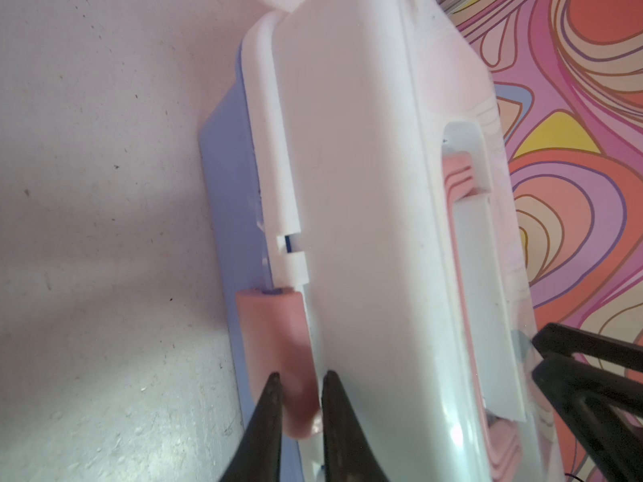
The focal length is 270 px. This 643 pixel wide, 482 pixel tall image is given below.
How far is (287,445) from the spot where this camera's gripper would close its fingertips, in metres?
0.04

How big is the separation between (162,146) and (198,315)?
0.09 meters

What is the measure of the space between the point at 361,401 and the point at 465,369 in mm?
33

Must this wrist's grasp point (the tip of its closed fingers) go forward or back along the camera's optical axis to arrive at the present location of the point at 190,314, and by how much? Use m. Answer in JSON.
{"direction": "forward", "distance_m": 0.054}

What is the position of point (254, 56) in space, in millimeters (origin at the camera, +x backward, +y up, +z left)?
(-99, 65, 26)

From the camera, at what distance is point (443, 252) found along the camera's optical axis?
0.267 feet

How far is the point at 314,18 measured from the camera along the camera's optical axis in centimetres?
8.6

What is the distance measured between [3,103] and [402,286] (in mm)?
172

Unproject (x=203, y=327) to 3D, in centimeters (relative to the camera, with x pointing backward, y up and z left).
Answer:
(-15.3, -4.7, 6.9)

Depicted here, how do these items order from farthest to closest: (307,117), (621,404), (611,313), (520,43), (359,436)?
(520,43), (611,313), (621,404), (307,117), (359,436)

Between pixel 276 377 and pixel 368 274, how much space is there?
4.4 cm

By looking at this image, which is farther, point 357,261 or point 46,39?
point 46,39

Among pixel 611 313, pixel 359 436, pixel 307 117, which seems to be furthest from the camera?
pixel 611 313

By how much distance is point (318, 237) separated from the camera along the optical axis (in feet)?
0.31

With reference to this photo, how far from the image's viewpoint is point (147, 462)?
12.6 centimetres

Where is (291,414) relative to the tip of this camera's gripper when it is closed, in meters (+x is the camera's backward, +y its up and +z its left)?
(0.000, -0.007, 0.003)

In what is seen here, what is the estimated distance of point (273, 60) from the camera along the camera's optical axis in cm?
9.9

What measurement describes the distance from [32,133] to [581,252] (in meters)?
0.71

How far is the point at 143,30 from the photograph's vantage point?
0.478 feet

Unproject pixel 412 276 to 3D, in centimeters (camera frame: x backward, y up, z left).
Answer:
(-7.8, -0.9, -2.5)

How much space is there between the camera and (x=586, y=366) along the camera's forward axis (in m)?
0.12

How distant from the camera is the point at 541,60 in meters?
0.52

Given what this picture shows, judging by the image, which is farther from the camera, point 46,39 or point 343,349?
point 46,39

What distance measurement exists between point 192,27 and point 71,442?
0.722ft

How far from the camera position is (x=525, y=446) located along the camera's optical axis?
0.14 m

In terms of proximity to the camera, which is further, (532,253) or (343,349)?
(532,253)

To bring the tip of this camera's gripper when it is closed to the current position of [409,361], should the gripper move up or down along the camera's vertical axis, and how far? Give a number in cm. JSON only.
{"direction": "up", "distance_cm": 1.7}
